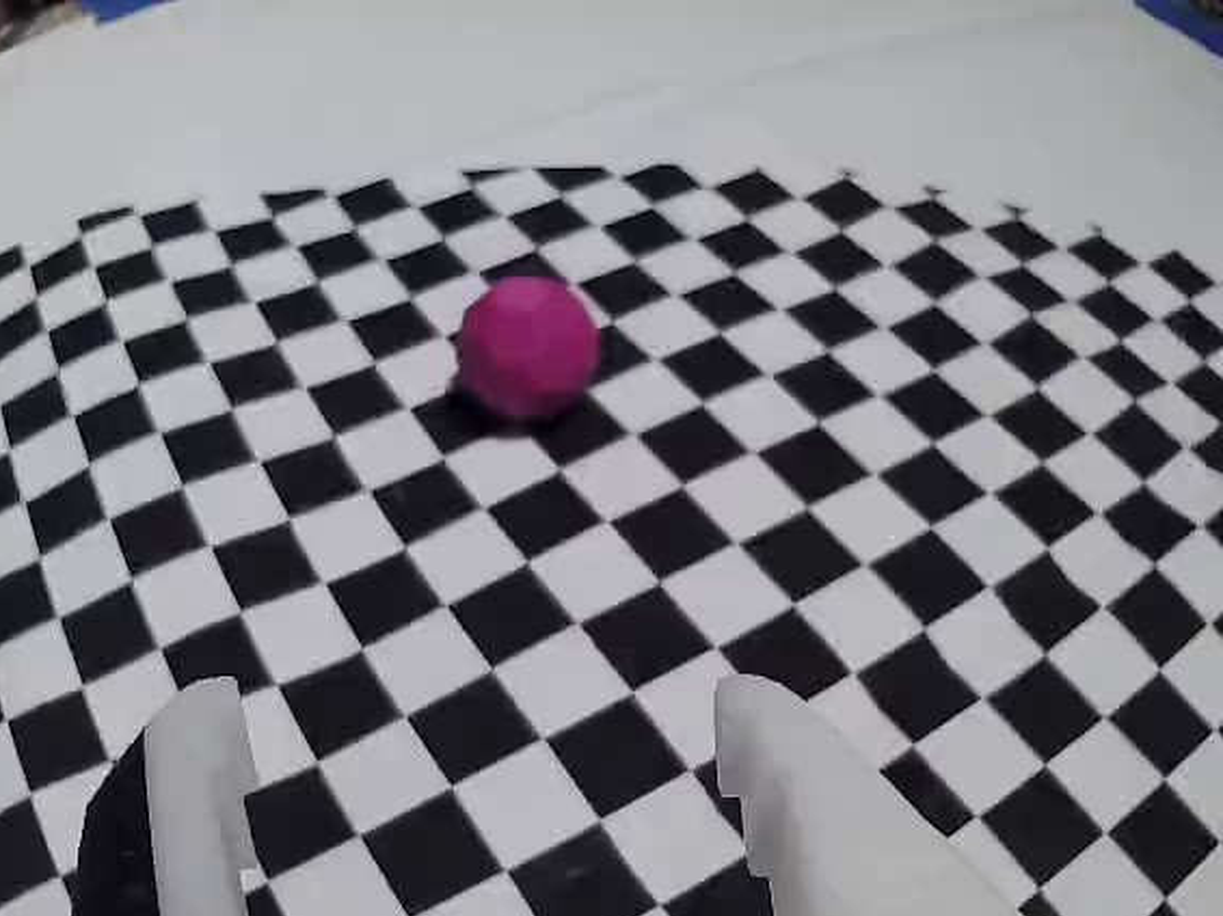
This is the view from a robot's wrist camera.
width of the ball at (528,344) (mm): 34
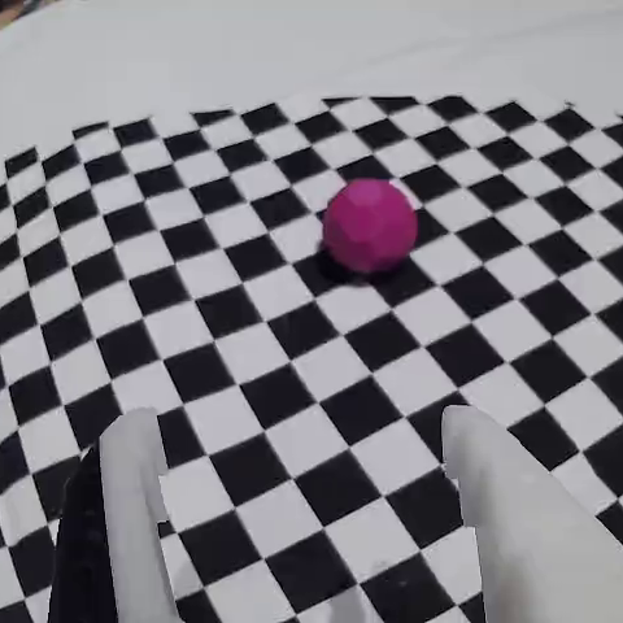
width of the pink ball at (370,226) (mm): 34
